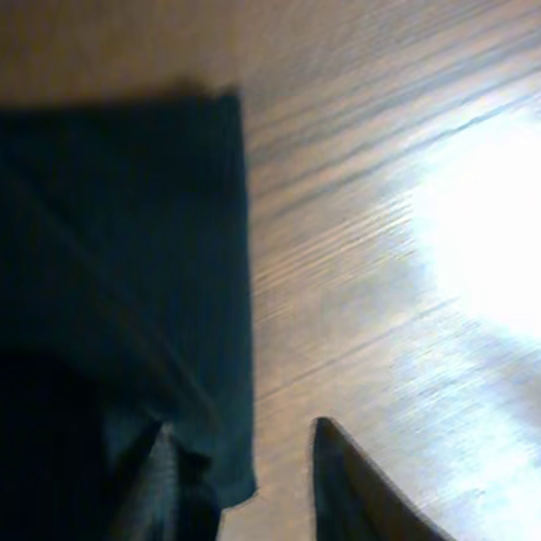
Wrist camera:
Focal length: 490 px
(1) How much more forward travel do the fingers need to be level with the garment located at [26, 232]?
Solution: Approx. 8.1 cm.
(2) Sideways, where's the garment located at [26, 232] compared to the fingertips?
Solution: Looks like 7.3 cm to the left.
